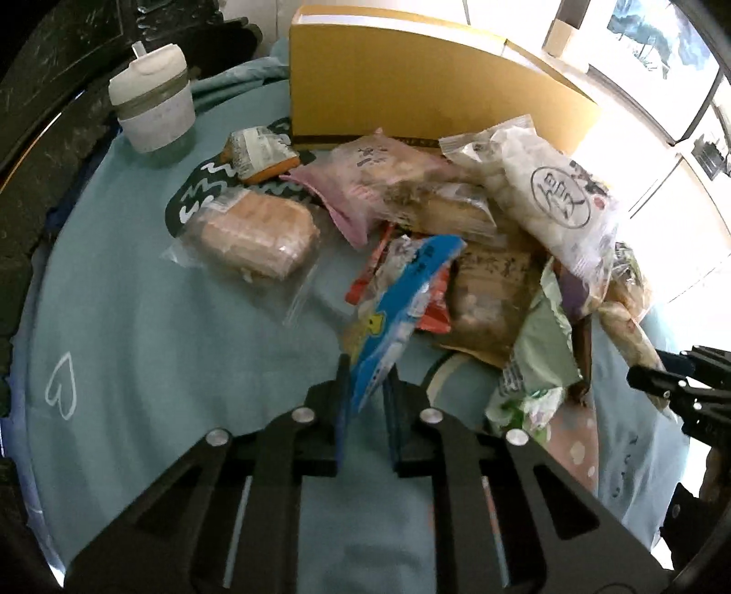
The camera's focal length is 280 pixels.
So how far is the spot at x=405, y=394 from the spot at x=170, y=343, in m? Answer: 0.15 m
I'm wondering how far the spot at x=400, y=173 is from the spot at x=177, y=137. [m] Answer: 0.22 m
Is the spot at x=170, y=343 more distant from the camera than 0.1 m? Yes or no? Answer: yes
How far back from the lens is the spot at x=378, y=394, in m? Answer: 0.15 m
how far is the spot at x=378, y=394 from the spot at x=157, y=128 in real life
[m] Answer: 0.29 m
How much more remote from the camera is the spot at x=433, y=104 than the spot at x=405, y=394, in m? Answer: 0.12 m
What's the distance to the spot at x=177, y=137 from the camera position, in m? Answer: 0.20 m
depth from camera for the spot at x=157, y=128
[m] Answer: 0.17 m
